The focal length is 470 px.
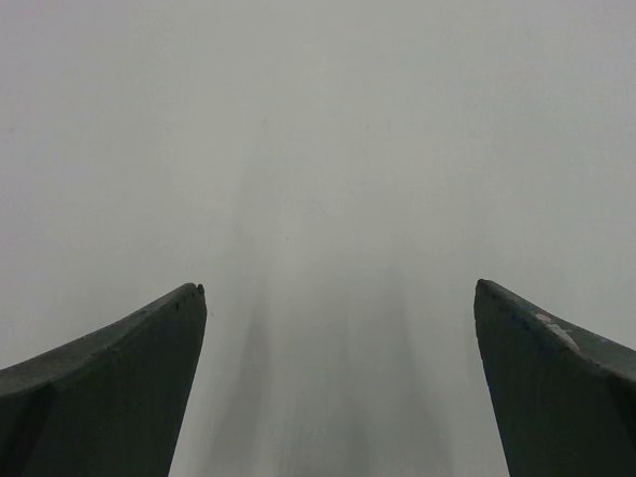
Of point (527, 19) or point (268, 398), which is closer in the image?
point (268, 398)

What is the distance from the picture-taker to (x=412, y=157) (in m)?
0.246

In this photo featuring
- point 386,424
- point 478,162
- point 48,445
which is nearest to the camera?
point 48,445

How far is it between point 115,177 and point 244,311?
0.104 m

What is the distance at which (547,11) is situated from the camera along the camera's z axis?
0.958ft

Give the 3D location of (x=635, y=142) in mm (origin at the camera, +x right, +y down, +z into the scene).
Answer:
(173, -52, 241)

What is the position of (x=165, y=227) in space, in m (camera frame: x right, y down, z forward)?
(-0.075, -0.005, 0.233)

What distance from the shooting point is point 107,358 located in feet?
0.292

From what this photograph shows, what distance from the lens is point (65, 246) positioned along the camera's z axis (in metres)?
0.231

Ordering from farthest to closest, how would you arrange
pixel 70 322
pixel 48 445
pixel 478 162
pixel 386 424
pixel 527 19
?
1. pixel 527 19
2. pixel 478 162
3. pixel 70 322
4. pixel 386 424
5. pixel 48 445

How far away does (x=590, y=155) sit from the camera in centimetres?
23.9

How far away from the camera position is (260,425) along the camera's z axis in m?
0.191

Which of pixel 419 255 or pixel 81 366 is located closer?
pixel 81 366

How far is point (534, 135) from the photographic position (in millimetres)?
248

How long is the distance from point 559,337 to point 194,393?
0.152 meters

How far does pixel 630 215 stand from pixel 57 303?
0.909ft

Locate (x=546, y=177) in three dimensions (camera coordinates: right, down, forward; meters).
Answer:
(0.119, -0.032, 0.235)

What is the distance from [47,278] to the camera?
223 mm

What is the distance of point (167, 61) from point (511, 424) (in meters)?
0.270

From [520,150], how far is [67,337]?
9.45 inches

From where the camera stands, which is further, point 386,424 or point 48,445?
point 386,424

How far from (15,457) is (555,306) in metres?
0.205

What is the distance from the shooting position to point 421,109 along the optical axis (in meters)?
0.260
